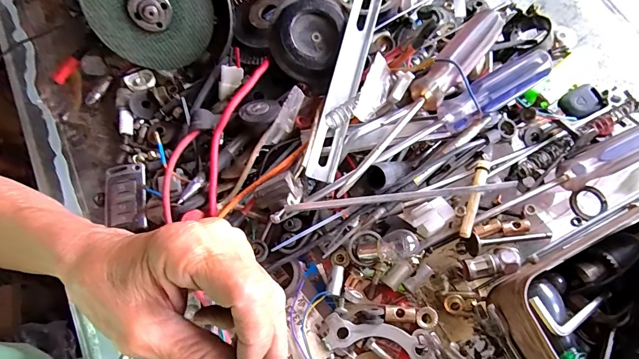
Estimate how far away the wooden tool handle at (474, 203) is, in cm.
27.8
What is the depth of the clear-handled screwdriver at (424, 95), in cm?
26.7
